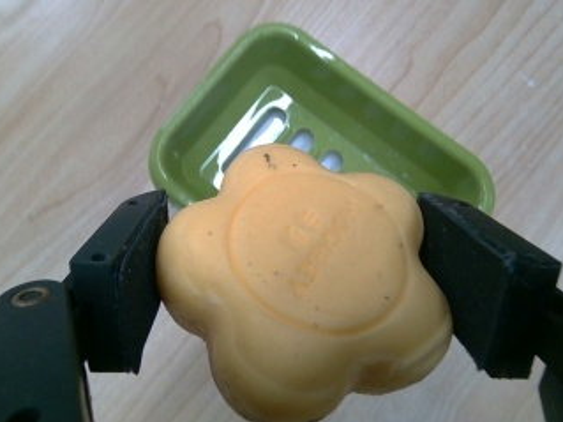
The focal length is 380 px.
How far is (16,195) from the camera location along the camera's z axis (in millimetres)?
181

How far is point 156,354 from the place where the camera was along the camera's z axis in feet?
0.572

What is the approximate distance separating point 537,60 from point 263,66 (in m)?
0.148

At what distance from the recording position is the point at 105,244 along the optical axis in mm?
67

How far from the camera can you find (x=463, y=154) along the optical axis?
6.47 inches

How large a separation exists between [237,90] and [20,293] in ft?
0.431

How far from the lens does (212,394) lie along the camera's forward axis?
173 millimetres

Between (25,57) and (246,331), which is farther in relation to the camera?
(25,57)

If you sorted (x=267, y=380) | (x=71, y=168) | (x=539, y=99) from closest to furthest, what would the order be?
(x=267, y=380) → (x=71, y=168) → (x=539, y=99)

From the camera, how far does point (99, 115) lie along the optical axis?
0.190 m

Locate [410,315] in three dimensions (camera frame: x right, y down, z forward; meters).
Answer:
(0.023, 0.019, 0.071)

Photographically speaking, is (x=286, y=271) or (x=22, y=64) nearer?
(x=286, y=271)

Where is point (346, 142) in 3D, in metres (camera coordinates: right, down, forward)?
(0.029, -0.031, 0.178)

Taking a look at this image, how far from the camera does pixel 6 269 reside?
0.175m

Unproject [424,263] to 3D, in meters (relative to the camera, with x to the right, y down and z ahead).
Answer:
(0.031, 0.012, 0.088)

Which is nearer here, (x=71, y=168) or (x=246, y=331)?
(x=246, y=331)

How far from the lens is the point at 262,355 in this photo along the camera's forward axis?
6.5 cm

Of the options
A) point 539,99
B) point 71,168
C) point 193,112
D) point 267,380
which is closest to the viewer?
point 267,380

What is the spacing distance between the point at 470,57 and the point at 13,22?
0.244m

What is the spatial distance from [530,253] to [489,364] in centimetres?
2.1

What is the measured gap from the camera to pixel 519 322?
0.221 feet

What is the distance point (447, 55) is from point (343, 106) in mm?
77

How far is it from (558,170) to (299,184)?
0.188 meters
